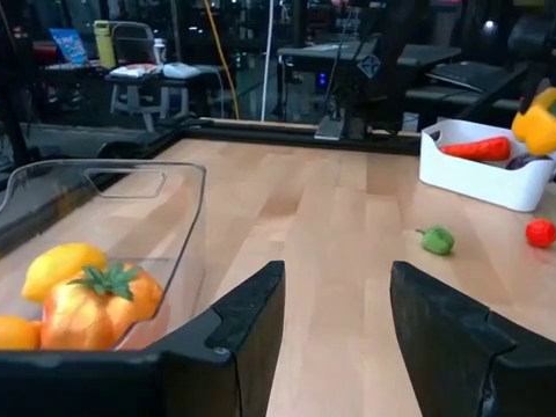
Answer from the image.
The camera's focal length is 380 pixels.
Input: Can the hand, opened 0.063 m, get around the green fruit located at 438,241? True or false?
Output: true
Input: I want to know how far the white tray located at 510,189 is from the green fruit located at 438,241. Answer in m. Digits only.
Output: 0.189
